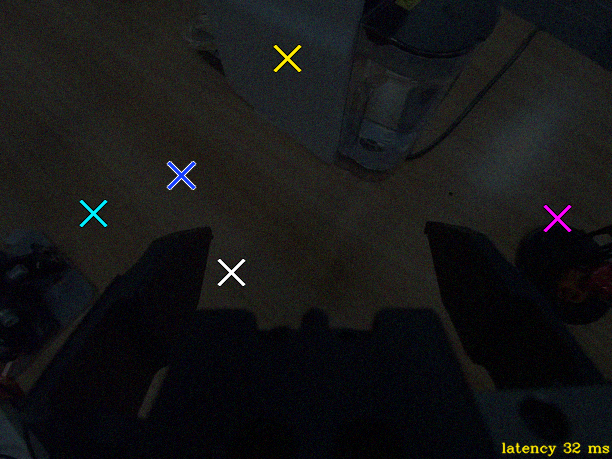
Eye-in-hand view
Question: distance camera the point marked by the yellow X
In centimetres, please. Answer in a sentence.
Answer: The point marked by the yellow X has a depth from the camera of 24.6 centimetres.

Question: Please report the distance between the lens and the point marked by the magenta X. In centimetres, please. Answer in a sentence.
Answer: Measured from the camera, the point marked by the magenta X is 33.1 centimetres away.

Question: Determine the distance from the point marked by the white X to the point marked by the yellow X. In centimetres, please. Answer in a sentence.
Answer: The distance from the point marked by the white X to the point marked by the yellow X is 21.0 centimetres.

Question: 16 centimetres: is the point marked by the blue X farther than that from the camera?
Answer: Yes.

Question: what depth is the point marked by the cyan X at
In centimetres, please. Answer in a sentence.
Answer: The camera is separated from the point marked by the cyan X by 31.3 centimetres.

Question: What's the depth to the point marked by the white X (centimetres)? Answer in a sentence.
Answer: Seen from the camera, the point marked by the white X lies at a depth of 29.8 centimetres.

